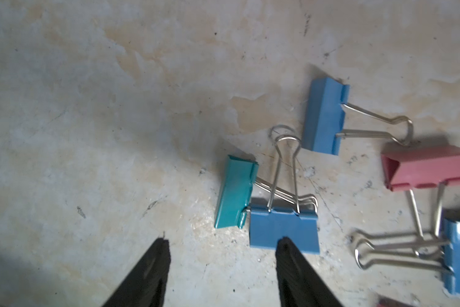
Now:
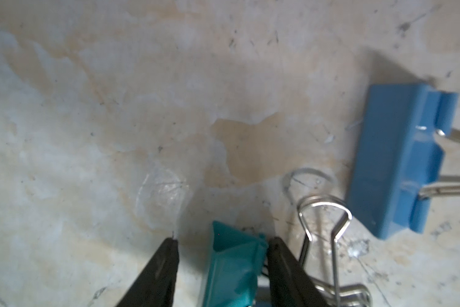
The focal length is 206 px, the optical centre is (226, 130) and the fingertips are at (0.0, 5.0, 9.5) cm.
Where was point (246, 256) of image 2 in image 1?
[246, 173]
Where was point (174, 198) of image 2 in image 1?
[206, 141]
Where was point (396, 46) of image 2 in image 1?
[323, 63]
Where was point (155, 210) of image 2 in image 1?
[193, 149]
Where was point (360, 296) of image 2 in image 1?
[310, 200]
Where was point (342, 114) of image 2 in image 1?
[298, 96]
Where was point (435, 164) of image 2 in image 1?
[341, 119]
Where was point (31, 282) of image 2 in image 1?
[106, 199]
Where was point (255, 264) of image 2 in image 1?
[251, 179]
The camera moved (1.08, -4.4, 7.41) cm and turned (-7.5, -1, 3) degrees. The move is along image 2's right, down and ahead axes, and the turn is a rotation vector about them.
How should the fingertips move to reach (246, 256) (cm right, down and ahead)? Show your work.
In image 1: (246, 173)
Lens distortion: small
Without the rotation = (246, 173) rotated by (7.5, 1, -3) degrees = (251, 144)
Shift in y = 144 - 256 = -112 px
Pixels from centre = 144 - 130 = 14 px
Depth = (focal length * move down - pixels from centre * move ahead) / shift = (206 * (-4.4) - 14 * 7.41) / (-112) = (-906.4 - 103.74) / (-112) = -1010.14 / (-112) = 9.0 cm
Right of the camera ~ 0.9 cm
Down from the camera ~ 5.2 cm
From the fingertips = (right, down, depth) - fingertips = (0.9, 5.2, 9.0) - (0.0, 5.0, 9.5) = (0.9, 0.2, -0.5) cm
Would closing now pinch that exact spot? yes
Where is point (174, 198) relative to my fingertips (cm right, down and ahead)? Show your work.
In image 1: (206, 141)
Lens distortion: small
Without the rotation = (206, 141) rotated by (7.5, 1, -3) degrees = (209, 115)
Shift in y = 115 - 198 = -83 px
Pixels from centre = 115 - 130 = -15 px
Depth = (focal length * move down - pixels from centre * move ahead) / shift = (206 * (-4.4) - (-15) * 7.41) / (-83) = (-906.4 - (-111.15)) / (-83) = -795.25 / (-83) = 9.6 cm
Right of the camera ~ -2.4 cm
Down from the camera ~ 3.0 cm
From the fingertips = (right, down, depth) - fingertips = (-2.4, 3.0, 9.6) - (0.0, 5.0, 9.5) = (-2.4, -2.0, 0.1) cm
Would closing now pinch that exact spot? no
